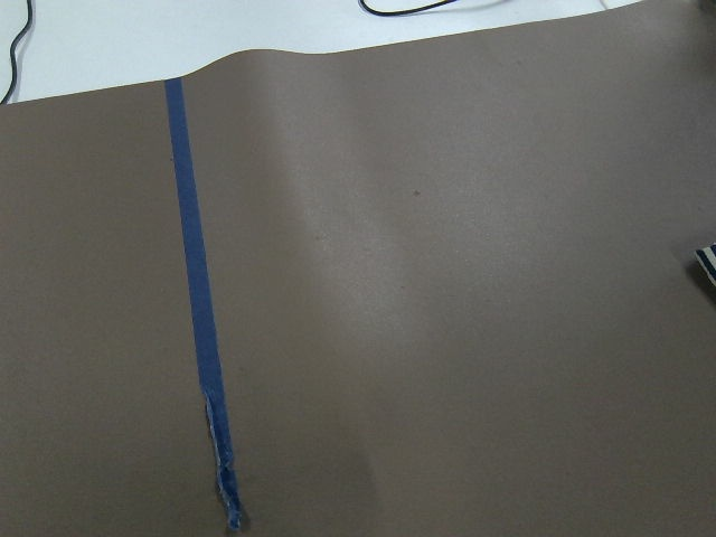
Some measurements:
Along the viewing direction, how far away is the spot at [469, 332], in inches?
about 9.8 in

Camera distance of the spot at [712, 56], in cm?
about 34.1 cm

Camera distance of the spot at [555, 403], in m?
about 0.235 m

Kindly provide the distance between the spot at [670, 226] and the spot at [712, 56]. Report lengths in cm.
about 14.8 cm

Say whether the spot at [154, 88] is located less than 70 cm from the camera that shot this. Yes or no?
yes

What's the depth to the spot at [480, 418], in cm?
about 23.1 cm

